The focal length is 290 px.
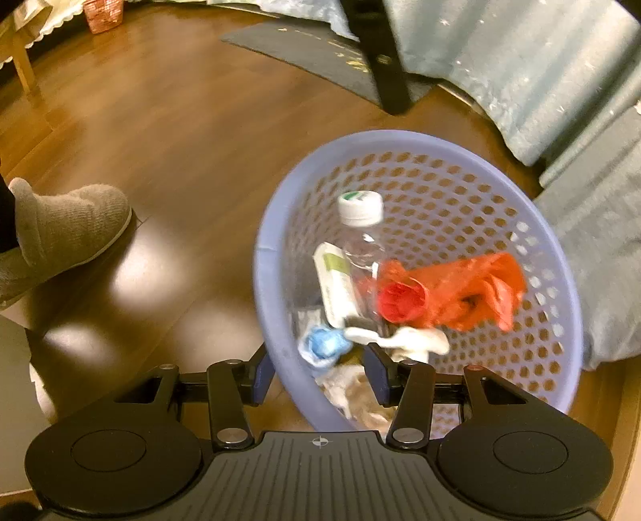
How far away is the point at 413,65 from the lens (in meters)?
0.553

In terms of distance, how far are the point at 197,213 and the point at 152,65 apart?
1.810ft

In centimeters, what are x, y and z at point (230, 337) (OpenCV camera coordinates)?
(-9.3, 6.9, 29.6)

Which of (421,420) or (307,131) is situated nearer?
(421,420)

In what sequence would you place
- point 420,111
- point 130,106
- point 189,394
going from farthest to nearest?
point 420,111 → point 130,106 → point 189,394

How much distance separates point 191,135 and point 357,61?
1.537 feet

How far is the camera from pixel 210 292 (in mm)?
311

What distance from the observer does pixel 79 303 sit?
10.63 inches

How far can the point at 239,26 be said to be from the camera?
65.5 centimetres

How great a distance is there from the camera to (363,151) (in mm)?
188

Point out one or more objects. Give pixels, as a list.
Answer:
- blue wad (323, 345)
- white cap (361, 208)

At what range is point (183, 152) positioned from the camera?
391 mm

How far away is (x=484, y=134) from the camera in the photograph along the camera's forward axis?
557 millimetres

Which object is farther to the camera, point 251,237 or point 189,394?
point 251,237

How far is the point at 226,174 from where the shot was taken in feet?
1.269

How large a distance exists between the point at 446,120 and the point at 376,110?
0.557ft

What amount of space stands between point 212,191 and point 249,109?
211 millimetres

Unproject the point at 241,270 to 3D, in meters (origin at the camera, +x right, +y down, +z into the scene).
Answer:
(-0.088, -0.002, 0.330)
